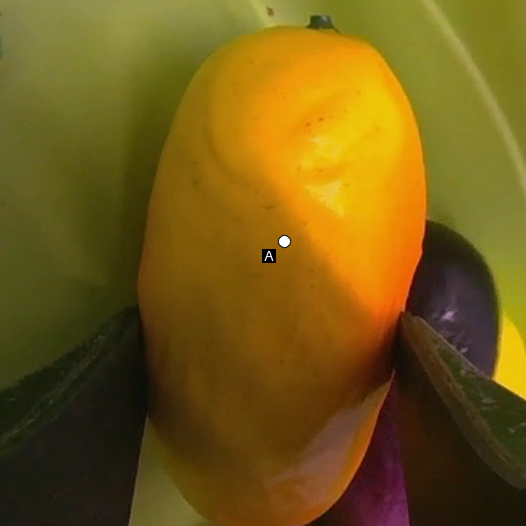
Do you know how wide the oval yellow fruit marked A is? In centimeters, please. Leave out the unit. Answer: 5.1
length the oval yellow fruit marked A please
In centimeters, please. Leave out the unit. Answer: 10.1
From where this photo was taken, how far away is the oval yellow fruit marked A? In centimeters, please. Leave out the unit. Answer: 11.7
